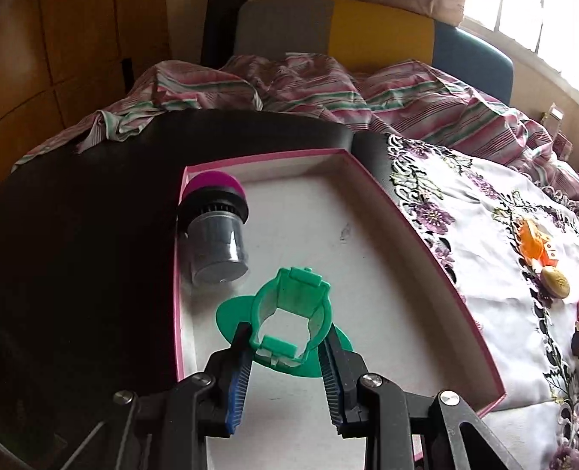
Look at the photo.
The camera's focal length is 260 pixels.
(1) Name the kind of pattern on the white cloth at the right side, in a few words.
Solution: A floral pattern
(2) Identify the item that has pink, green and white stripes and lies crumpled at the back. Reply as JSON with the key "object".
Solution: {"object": "striped cloth"}
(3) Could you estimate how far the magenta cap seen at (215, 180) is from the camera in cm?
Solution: 20.7
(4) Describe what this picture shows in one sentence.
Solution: A black two-fingered gripper is at a green plastic ring-shaped object over a white, pink-rimmed box that also holds a clear container with a black and magenta top.
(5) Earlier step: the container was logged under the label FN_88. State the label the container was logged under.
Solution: FN_88
